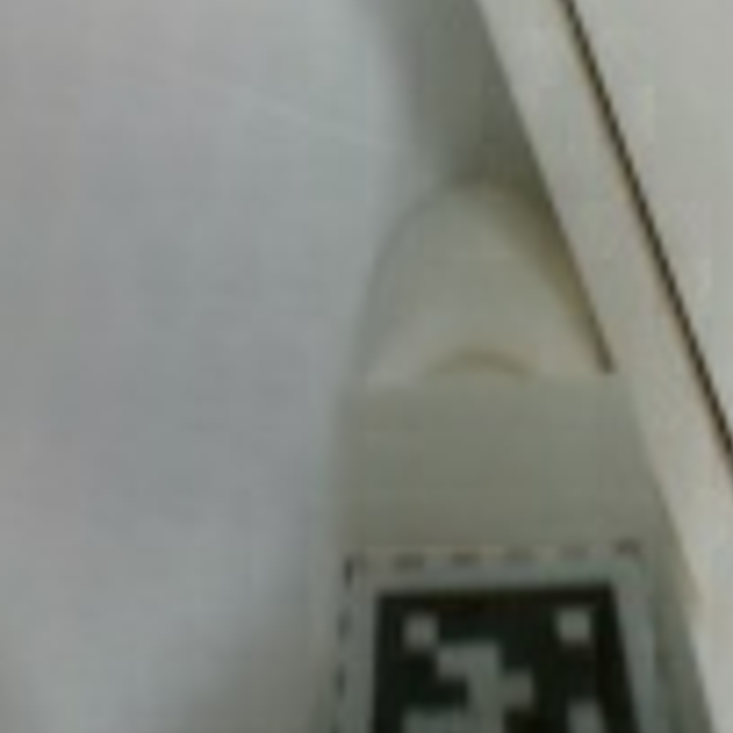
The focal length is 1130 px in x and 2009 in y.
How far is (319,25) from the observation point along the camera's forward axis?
15.0cm

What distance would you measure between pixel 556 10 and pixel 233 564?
73 mm

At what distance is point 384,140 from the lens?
15.2 centimetres

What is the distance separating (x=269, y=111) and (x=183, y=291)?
19 millimetres

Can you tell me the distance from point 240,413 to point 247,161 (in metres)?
0.021

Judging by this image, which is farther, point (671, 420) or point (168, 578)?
point (168, 578)

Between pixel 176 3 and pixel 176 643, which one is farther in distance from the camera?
pixel 176 643

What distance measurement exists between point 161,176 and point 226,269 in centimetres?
1.1

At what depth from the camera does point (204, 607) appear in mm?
169

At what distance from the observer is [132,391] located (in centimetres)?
16.3

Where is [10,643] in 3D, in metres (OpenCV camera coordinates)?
(-0.053, 0.023, 0.173)

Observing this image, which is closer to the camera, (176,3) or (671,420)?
(671,420)

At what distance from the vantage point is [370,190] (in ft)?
0.505

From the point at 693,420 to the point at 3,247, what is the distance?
9.4cm

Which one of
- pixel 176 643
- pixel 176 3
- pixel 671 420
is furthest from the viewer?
pixel 176 643

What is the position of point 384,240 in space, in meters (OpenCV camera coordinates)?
(0.002, -0.010, 0.155)

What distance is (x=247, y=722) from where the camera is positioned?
0.566 feet

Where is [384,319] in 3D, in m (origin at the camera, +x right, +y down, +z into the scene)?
(0.002, -0.003, 0.140)

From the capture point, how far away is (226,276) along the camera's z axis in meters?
0.158

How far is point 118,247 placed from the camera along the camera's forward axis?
0.159 m

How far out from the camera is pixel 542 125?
0.400 ft

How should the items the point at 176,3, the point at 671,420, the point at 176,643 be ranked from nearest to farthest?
the point at 671,420 → the point at 176,3 → the point at 176,643

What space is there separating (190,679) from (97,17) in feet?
0.185
